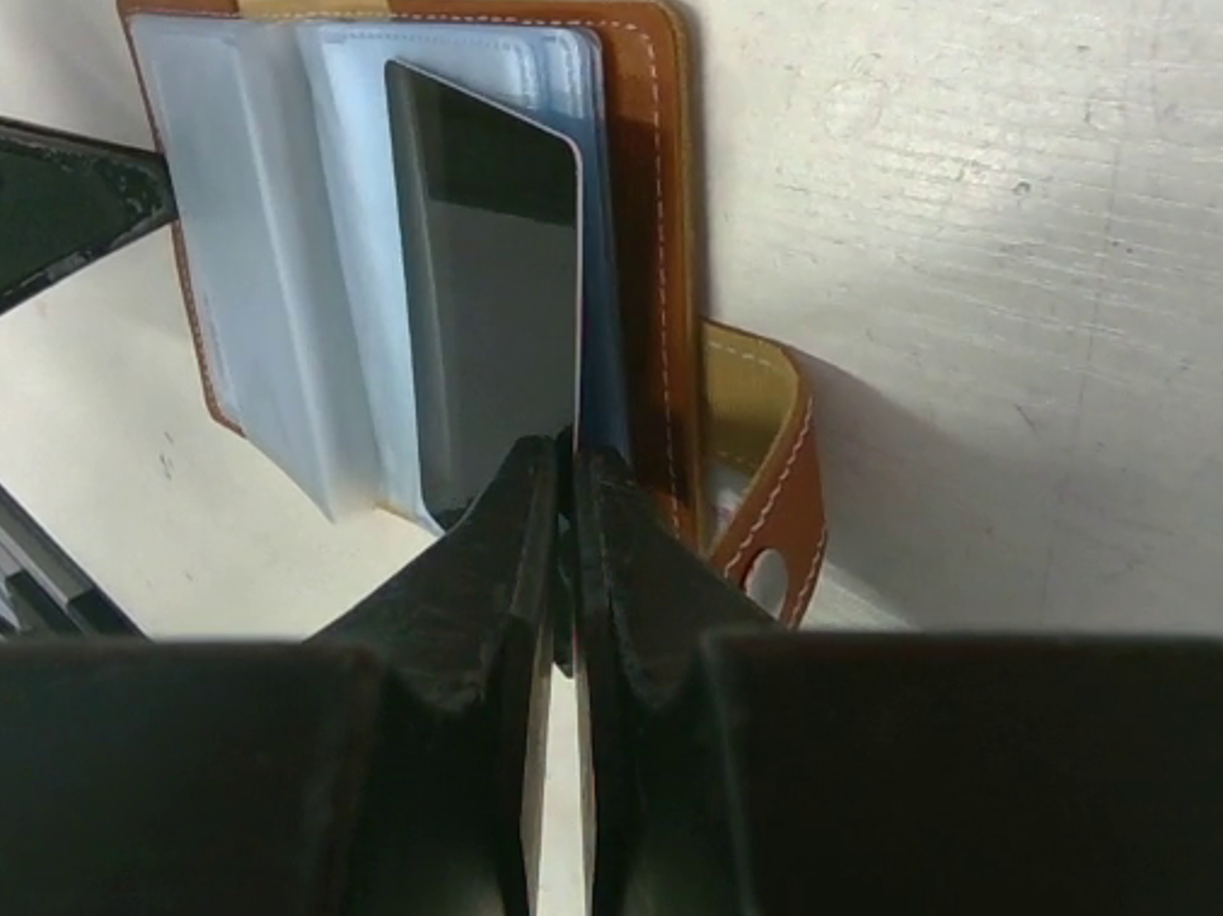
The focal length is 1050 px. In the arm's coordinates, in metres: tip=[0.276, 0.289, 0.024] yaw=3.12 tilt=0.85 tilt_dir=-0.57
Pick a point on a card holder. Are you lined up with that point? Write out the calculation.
Card holder: at (716, 385)
Where the gripper would land if lowered vertically: (641, 417)
Offset right in the image ≈ 0.016 m
Offset up in the image ≈ 0.013 m
Image right, in the arm's axes = (cos(yaw), sin(yaw)) = (cos(3.12), sin(3.12)) = (-1.000, 0.022)
Image up, in the arm's axes = (-sin(yaw), cos(yaw)) = (-0.022, -1.000)
Move = offset right × image right + offset up × image up = 0.016 × (-1.000, 0.022) + 0.013 × (-0.022, -1.000) = (-0.016, -0.013) m
New position = tip + move = (0.276, 0.289) + (-0.016, -0.013) = (0.260, 0.276) m
Distance to move = √((-0.016)² + (-0.013)²) = 0.021 m
Lined up (within 0.02 m)? 0.021 ≥ 0.02, so no
